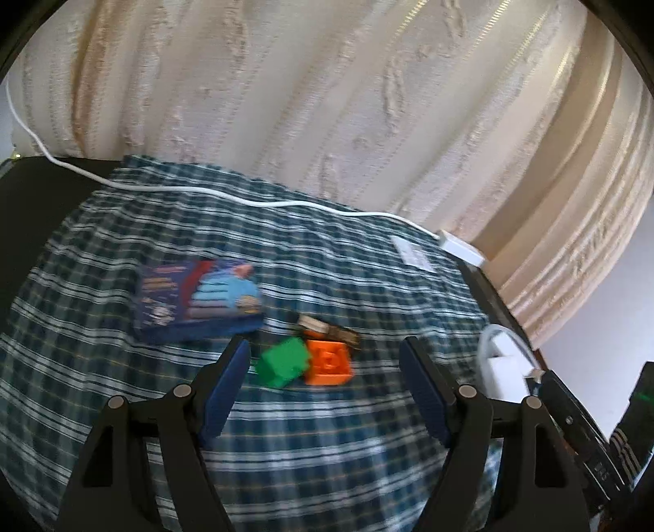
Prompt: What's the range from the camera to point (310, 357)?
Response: 18.2 centimetres

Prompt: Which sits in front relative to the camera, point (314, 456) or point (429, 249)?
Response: Point (314, 456)

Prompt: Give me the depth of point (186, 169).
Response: 32.1 centimetres

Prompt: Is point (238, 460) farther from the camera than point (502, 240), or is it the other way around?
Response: Point (502, 240)

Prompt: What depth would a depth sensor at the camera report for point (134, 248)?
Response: 19.6 centimetres

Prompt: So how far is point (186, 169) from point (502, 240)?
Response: 71.2 centimetres

